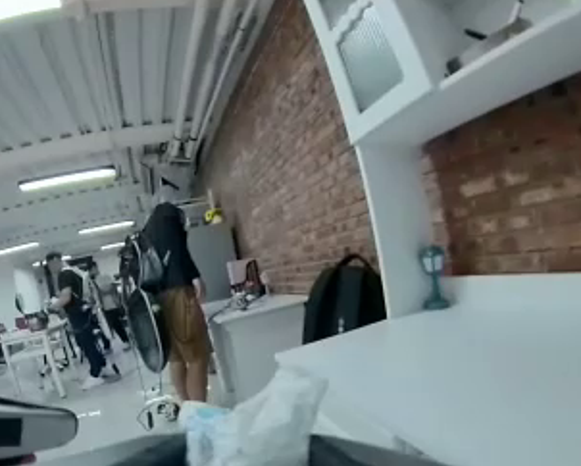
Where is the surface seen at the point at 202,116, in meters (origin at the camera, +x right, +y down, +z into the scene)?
(-0.827, -1.168, 2.742)

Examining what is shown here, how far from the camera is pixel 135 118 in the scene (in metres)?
2.96

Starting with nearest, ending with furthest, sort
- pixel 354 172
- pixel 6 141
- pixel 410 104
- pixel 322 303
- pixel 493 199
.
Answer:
pixel 410 104, pixel 493 199, pixel 322 303, pixel 354 172, pixel 6 141

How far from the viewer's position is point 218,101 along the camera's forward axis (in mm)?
2647

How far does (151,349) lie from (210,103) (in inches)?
85.78

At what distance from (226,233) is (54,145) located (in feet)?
7.29

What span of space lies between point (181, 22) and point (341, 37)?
6.098 ft

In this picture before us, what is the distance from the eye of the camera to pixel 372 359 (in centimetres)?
53.9

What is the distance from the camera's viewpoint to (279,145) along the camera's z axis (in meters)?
1.92

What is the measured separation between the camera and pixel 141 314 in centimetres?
144.0

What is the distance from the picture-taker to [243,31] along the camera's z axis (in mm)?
1841

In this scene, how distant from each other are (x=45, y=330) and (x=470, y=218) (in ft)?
11.53

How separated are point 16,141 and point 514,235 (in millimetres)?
4071

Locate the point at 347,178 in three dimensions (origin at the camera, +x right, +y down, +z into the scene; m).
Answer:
(0.265, -0.258, 1.379)

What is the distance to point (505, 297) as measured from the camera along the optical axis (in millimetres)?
687

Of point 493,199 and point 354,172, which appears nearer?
point 493,199

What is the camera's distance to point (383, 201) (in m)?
0.84

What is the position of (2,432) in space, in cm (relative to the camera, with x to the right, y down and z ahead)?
(-17.6, 11.6, 9.8)

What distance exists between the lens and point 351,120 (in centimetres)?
82.4

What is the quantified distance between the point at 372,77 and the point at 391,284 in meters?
0.55

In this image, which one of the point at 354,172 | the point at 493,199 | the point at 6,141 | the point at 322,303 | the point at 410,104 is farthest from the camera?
the point at 6,141

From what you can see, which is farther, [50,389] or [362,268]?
[50,389]
